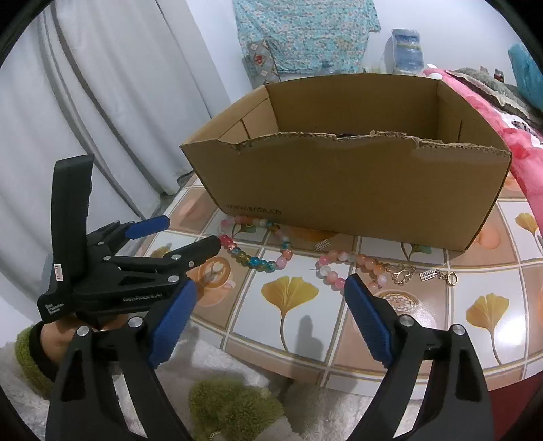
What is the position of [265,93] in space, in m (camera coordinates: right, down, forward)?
(-0.007, -0.230, 0.315)

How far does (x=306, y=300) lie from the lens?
16.7cm

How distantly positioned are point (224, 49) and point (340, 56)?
1045 millimetres

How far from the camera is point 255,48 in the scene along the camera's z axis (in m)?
1.38

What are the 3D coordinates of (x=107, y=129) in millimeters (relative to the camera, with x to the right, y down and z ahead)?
(-989, -580, 890)

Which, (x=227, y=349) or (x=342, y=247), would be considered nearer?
(x=227, y=349)

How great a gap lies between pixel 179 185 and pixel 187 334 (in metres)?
1.46

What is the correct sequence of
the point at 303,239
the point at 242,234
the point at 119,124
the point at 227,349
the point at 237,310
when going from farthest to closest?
the point at 119,124 > the point at 242,234 > the point at 303,239 > the point at 237,310 > the point at 227,349

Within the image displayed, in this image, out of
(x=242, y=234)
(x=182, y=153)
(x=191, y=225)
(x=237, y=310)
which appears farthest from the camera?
(x=182, y=153)

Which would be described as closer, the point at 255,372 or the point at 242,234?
the point at 255,372

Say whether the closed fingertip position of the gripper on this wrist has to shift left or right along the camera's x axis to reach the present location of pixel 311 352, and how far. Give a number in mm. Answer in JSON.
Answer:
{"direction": "right", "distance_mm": 32}

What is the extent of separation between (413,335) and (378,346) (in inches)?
0.58

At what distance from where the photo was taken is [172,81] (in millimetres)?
1196

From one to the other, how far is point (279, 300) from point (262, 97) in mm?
313

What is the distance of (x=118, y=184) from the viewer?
104.8cm

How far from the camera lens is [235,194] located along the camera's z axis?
230 mm

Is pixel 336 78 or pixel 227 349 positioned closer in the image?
pixel 227 349

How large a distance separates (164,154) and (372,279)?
59.69 inches

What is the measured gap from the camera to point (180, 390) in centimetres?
13.6

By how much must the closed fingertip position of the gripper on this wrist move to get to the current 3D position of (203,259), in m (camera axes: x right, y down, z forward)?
(-0.053, -0.009, 0.029)

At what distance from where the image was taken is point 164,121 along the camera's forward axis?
4.049ft

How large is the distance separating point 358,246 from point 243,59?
2.17 meters

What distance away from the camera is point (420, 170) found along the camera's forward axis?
0.12 metres

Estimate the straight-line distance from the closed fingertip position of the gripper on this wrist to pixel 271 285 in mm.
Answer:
61

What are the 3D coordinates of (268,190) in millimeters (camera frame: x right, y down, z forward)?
(0, -33, 202)

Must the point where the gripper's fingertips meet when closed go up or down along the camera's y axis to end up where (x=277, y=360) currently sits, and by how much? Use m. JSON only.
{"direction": "down", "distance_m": 0.072}

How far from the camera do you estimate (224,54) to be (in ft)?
4.40
